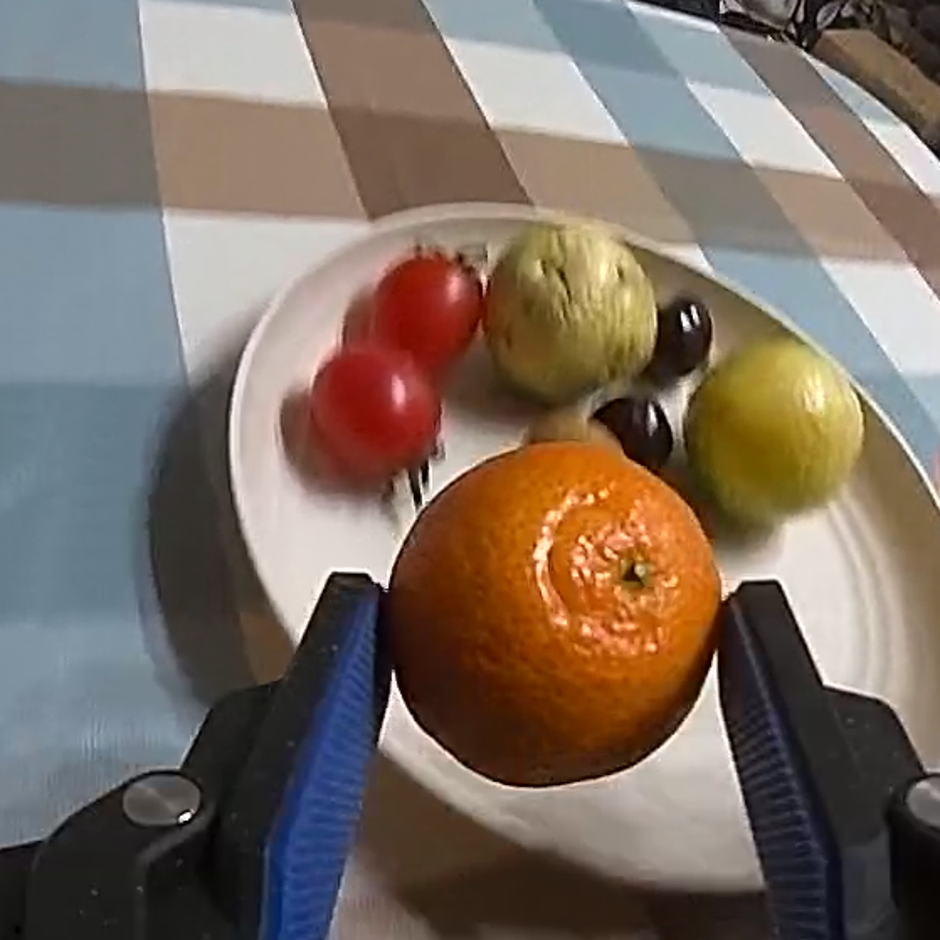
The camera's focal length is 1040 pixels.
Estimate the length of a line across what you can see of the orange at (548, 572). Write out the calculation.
Actual span ~ 4.4 cm
Edges: (532, 444), (576, 781)
Span in the image = sqrt((576 - 532)**2 + (781 - 444)**2) = 340 px
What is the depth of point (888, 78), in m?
1.884
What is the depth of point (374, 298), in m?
0.298
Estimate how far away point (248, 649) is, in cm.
22.8
